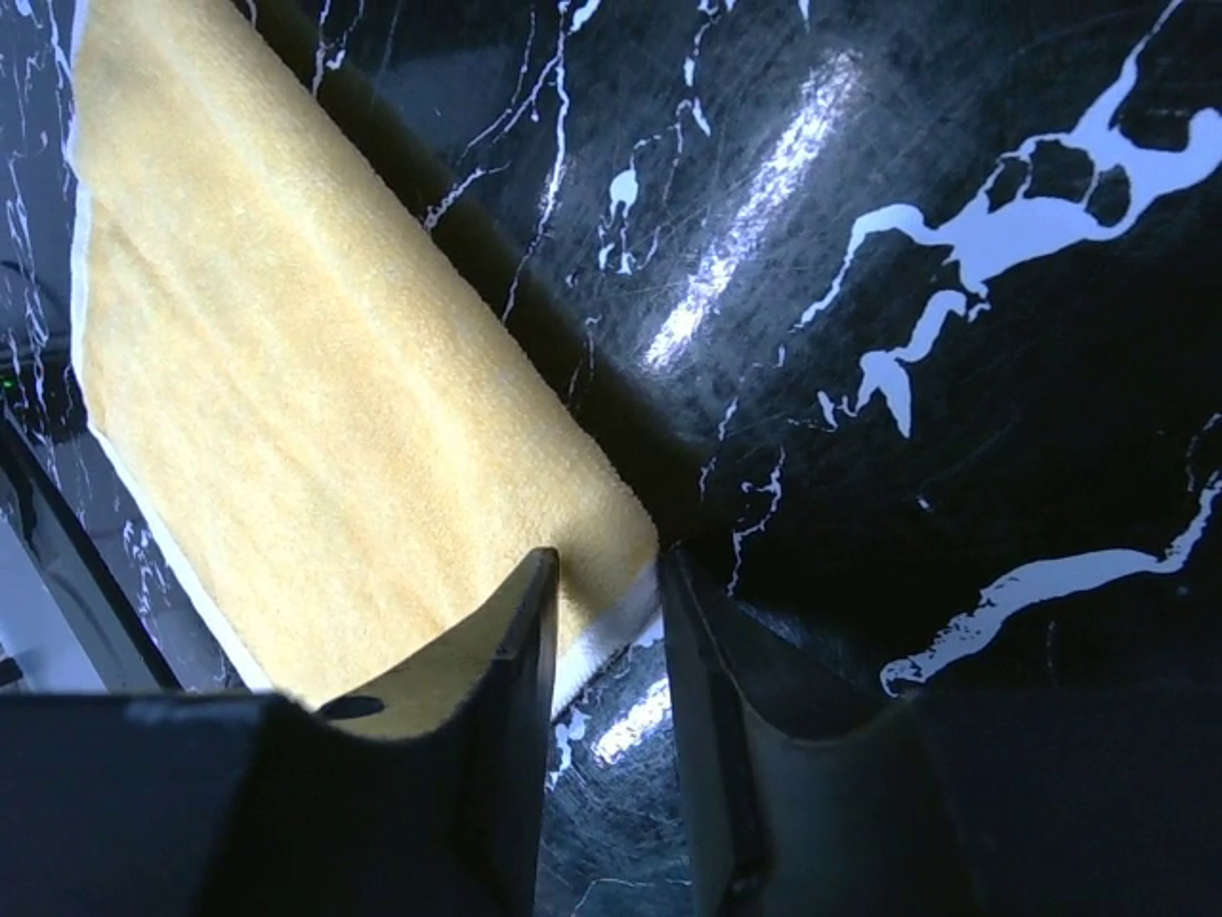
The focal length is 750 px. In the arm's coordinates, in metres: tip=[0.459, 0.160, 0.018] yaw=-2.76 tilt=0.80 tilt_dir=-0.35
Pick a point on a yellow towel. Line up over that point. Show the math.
Yellow towel: pixel (340, 449)
Going straight down, the gripper lands at: (609, 564)
Offset right in the image ≈ -0.088 m
Offset up in the image ≈ 0.005 m
Image right, in the arm's axes = (cos(yaw), sin(yaw)) = (cos(-2.76), sin(-2.76)) = (-0.928, -0.372)
Image up, in the arm's axes = (-sin(yaw), cos(yaw)) = (0.372, -0.928)
Move = offset right × image right + offset up × image up = -0.088 × (-0.928, -0.372) + 0.005 × (0.372, -0.928) = (0.084, 0.028) m
Goal = tip + move = (0.459, 0.160) + (0.084, 0.028) = (0.543, 0.188) m
Distance to move = √(0.084² + 0.028²) = 0.089 m
Already lined up (within 0.02 m)? 0.089 ≥ 0.02, so no
